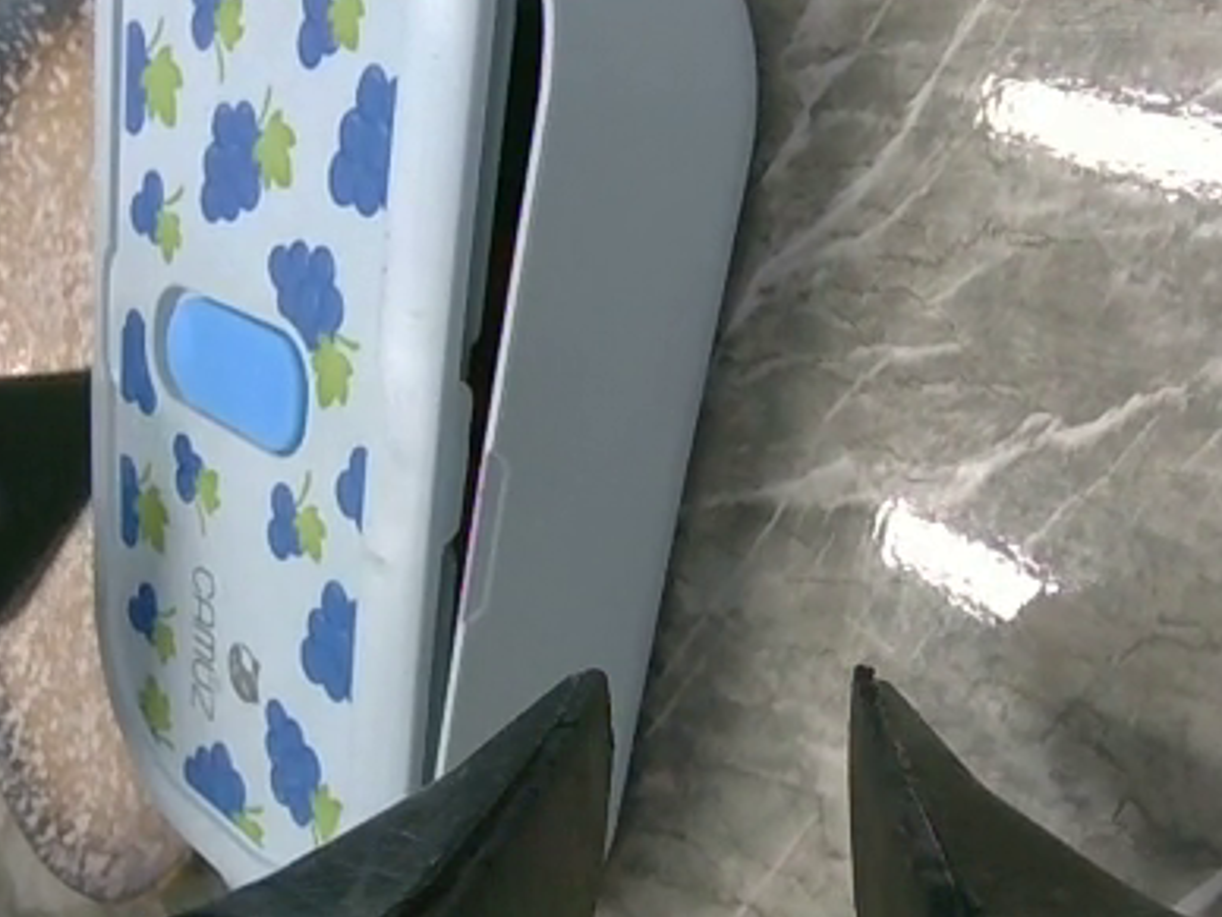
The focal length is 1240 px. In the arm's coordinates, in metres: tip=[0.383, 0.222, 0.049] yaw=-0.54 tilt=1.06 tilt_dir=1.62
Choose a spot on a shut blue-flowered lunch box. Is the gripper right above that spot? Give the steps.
Shut blue-flowered lunch box: pixel (307, 275)
Going straight down, the gripper lands at: (911, 671)
Gap right in the picture ≈ -0.065 m
Gap up in the picture ≈ 0.056 m
Picture right, in the arm's axes = (cos(yaw), sin(yaw)) = (cos(-0.54), sin(-0.54)) = (0.858, -0.514)
Picture up, in the arm's axes = (-sin(yaw), cos(yaw)) = (0.514, 0.858)
Move = gap right × picture right + gap up × picture up = -0.065 × (0.858, -0.514) + 0.056 × (0.514, 0.858) = (-0.027, 0.081) m
Goal = tip + move = (0.383, 0.222) + (-0.027, 0.081) = (0.356, 0.303) m
Distance to move = √((-0.027)² + 0.081²) = 0.085 m
Lined up (within 0.02 m)? 0.085 ≥ 0.02, so no
